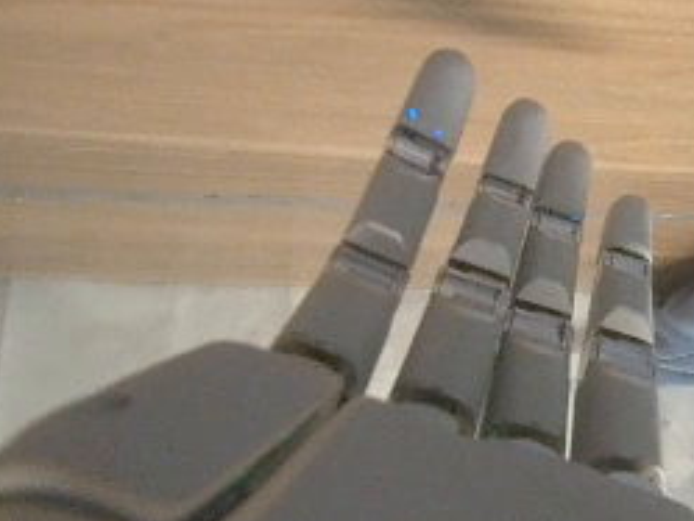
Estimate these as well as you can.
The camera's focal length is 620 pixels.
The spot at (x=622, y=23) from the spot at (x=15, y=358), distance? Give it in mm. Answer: 654 mm.
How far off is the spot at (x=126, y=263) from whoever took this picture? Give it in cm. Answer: 60.9 cm.
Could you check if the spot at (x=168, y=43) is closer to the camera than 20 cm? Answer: No.
